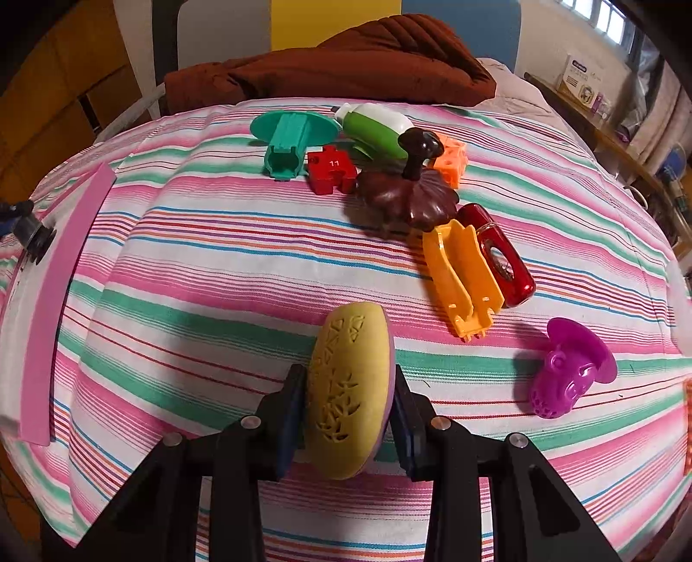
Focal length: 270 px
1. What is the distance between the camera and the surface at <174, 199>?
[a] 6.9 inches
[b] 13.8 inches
[a] 6.9 inches
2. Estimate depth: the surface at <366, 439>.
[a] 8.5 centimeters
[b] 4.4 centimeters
[a] 8.5 centimeters
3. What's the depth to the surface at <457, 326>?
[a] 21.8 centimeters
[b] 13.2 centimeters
[b] 13.2 centimeters
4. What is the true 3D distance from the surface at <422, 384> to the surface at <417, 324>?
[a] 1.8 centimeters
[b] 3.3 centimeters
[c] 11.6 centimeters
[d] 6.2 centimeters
[b] 3.3 centimeters
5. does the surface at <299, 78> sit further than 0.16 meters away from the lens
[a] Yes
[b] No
[a] Yes
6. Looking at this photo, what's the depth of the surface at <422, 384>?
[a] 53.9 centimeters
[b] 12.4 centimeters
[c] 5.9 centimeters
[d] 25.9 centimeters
[b] 12.4 centimeters
